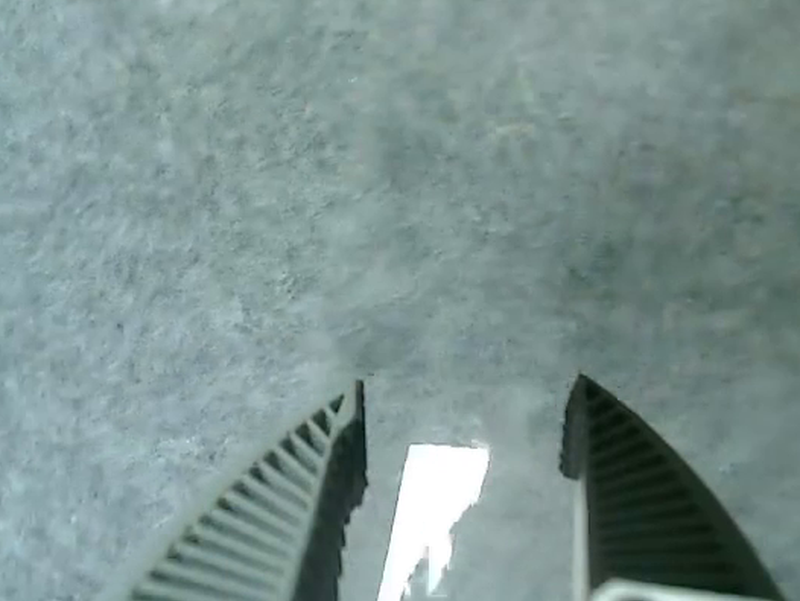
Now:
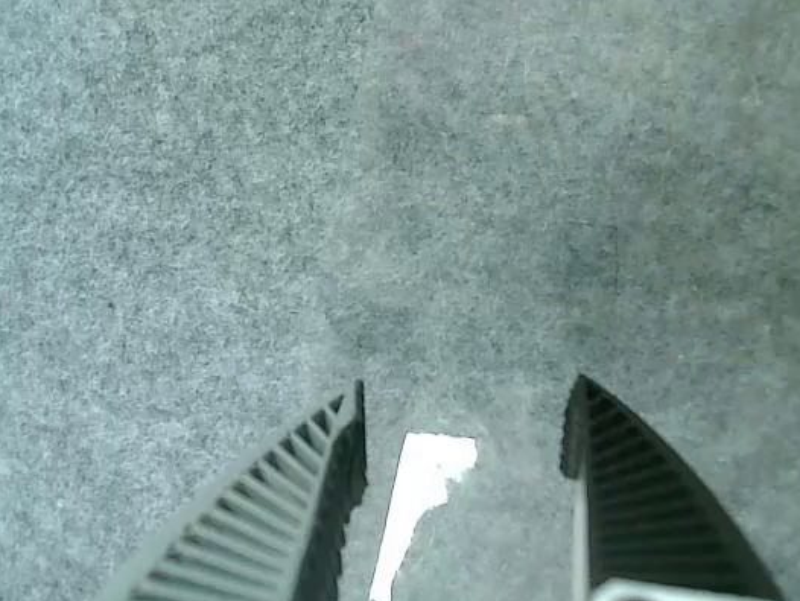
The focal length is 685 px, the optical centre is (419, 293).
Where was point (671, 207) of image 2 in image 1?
[664, 221]
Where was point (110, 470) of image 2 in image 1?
[121, 486]
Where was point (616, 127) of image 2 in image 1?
[607, 144]
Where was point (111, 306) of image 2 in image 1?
[119, 328]
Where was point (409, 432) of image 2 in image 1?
[412, 445]
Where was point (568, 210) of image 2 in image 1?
[563, 227]
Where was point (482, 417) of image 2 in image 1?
[484, 429]
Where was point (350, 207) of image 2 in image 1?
[350, 229]
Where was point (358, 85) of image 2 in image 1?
[355, 111]
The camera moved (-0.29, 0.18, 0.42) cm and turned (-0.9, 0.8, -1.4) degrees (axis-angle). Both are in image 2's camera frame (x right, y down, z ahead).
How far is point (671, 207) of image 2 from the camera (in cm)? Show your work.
Same point in image 1: (664, 221)
Lens distortion: small
Without the rotation = (664, 221) rotated by (0.9, -0.8, 1.4) degrees = (655, 216)
Disparity in x = 655 - 671 = -16 px
Pixels from centre = 655 - 419 = 236 px
Depth = (focal length * move right - pixels from centre * move ahead) / disparity = (685 * (-0.29) - 236 * 0.42) / (-16) = (-198.65 - 99.12) / (-16) = -297.77 / (-16) = 18.6 cm
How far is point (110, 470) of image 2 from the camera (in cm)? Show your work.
Same point in image 1: (121, 486)
Lens distortion: small
Without the rotation = (121, 486) rotated by (0.9, -0.8, 1.4) degrees = (106, 468)
Disparity in x = 106 - 110 = -4 px, too small to triangulate
Depth by eye ~ 21.5 cm
